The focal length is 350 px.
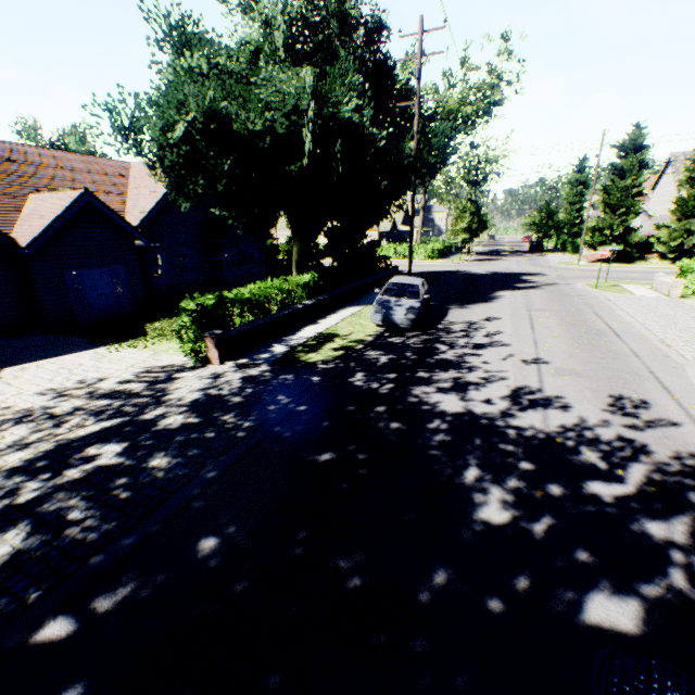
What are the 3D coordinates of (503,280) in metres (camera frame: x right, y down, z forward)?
(11.33, -4.86, 25.27)

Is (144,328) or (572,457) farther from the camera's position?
(144,328)

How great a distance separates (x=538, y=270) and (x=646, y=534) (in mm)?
30544

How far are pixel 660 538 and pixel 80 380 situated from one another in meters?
12.1

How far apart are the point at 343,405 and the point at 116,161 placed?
76.2 ft

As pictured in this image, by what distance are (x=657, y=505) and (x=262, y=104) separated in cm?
1657

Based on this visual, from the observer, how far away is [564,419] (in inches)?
278

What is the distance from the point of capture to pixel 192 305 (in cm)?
1006

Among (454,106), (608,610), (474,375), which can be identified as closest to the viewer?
(608,610)

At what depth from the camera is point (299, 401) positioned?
7.89 meters

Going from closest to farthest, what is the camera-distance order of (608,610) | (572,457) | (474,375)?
(608,610)
(572,457)
(474,375)

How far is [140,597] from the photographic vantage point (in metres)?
3.72

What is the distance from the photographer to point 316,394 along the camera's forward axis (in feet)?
26.9

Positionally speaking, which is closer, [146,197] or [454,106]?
[146,197]

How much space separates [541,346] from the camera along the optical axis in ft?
37.1

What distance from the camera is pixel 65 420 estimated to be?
286 inches

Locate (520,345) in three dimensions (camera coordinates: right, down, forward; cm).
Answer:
(571, -5, 1145)

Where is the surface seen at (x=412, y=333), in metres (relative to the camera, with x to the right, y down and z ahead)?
(2.41, -0.51, 12.98)

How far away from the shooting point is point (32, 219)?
13523 millimetres

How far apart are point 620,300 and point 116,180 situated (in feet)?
93.0

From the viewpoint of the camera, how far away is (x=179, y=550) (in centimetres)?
427

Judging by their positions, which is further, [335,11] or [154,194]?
[154,194]

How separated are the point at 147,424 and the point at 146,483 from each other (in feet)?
6.57
